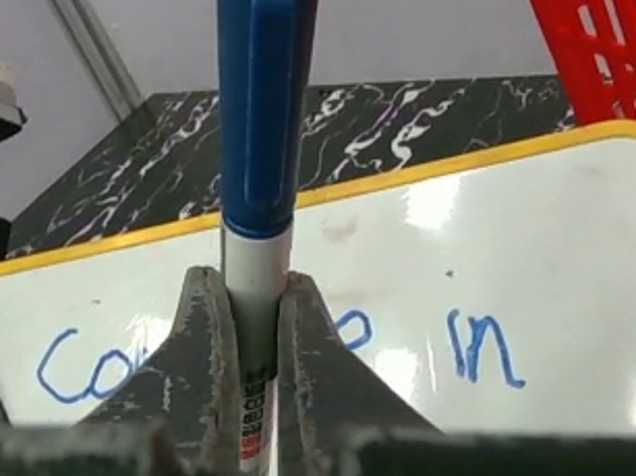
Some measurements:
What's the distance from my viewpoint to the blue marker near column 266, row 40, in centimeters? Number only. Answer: 8.7
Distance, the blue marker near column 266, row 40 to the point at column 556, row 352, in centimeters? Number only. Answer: 20.4
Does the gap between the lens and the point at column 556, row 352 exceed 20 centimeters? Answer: yes
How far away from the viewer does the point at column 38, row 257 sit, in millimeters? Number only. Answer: 335
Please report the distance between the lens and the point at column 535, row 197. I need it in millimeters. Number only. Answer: 274
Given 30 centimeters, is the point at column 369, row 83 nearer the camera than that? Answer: no
